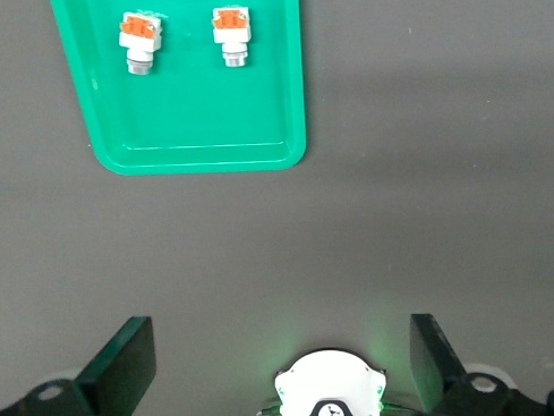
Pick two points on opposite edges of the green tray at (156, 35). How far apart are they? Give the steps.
Physical span ≈ 26.2 cm
Edges: (62, 40), (299, 28)
Span in pixels = sqrt((299 - 62)^2 + (40 - 28)^2) = 237 px
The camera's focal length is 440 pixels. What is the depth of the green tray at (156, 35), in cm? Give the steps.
Depth = focal length * physical span / span in pixels = 440 * 26.2 / 237 = 48.6 cm
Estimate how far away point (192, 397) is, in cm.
78.2
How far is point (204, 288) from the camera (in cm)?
67.1
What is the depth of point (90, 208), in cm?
61.1
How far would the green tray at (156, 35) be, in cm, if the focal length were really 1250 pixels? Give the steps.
Depth = focal length * physical span / span in pixels = 1250 * 26.2 / 237 = 138.2 cm
